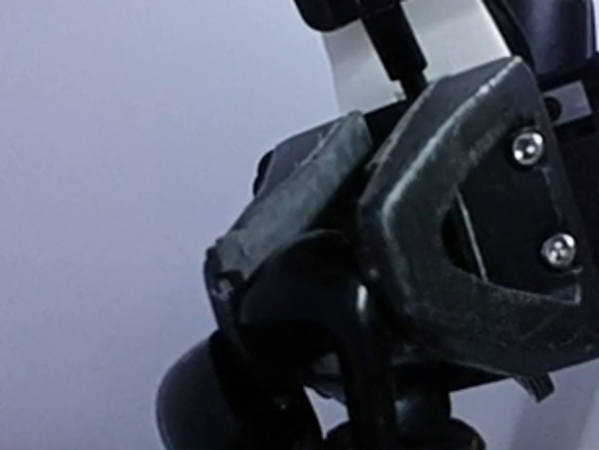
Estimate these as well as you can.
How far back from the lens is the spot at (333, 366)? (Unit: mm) 81 mm
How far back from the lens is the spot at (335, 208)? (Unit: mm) 105 mm
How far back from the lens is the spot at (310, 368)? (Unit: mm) 83 mm
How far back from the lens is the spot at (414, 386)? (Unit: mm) 84 mm
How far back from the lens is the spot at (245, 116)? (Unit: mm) 670 mm
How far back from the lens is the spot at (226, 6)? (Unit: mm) 654 mm
